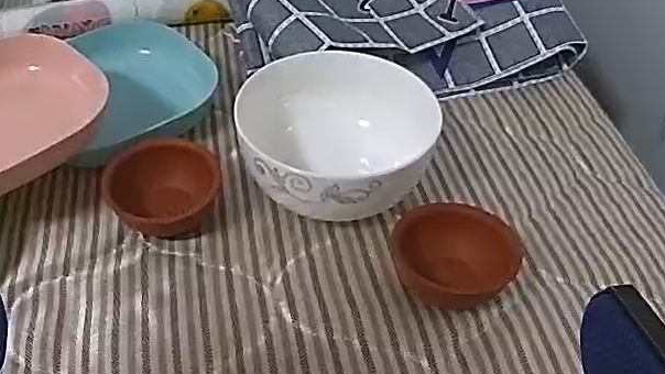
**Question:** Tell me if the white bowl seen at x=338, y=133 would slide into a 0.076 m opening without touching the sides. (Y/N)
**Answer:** N

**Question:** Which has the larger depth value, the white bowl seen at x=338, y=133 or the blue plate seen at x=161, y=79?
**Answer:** The blue plate

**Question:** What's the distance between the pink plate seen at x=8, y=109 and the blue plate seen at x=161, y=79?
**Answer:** 0.122 m

